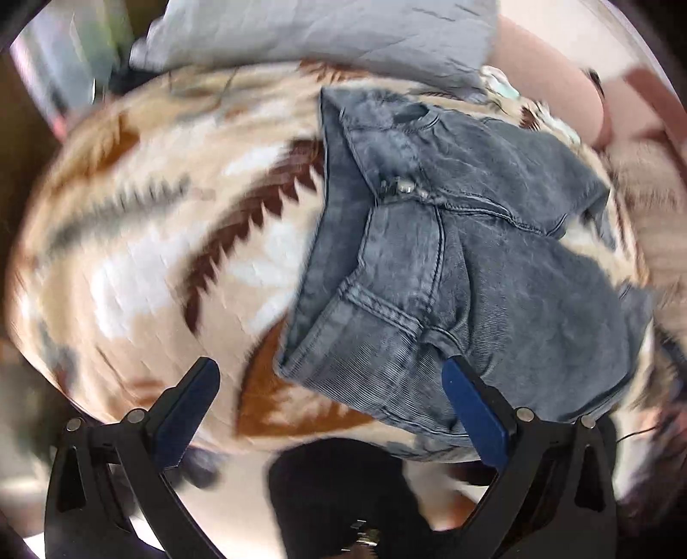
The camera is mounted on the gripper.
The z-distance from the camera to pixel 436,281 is 7.2 in.
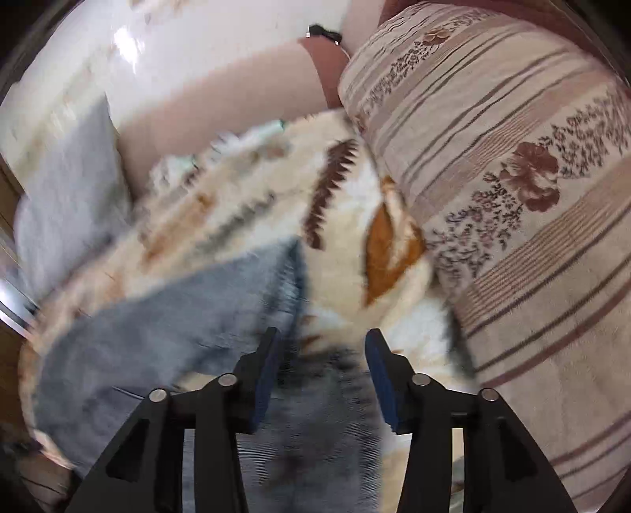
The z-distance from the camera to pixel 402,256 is 8.8 in.
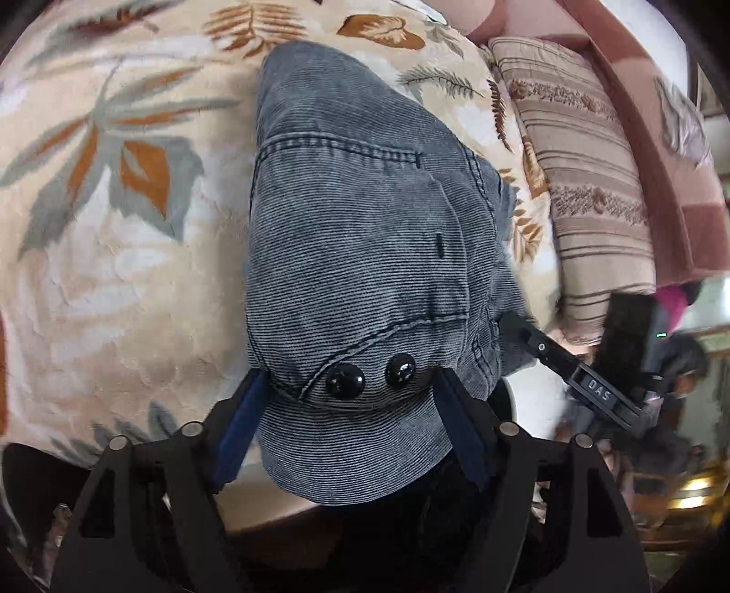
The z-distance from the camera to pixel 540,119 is 14.8 in.
